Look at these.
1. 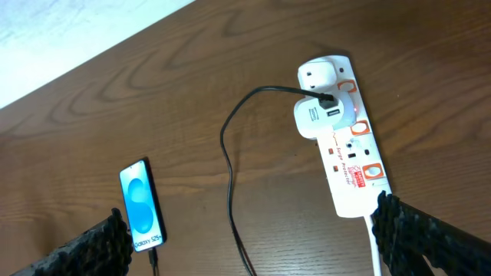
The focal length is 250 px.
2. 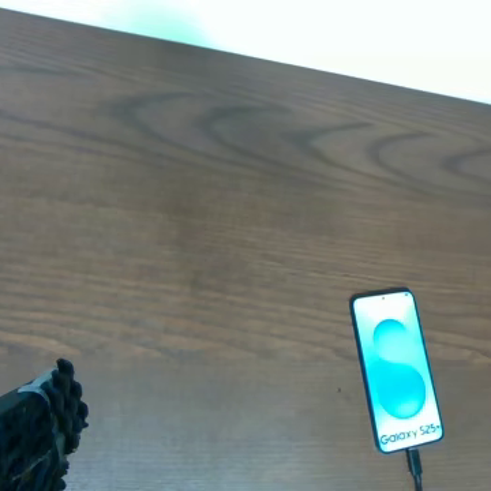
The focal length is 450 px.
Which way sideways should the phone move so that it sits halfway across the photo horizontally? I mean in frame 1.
Right
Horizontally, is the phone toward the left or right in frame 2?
Right
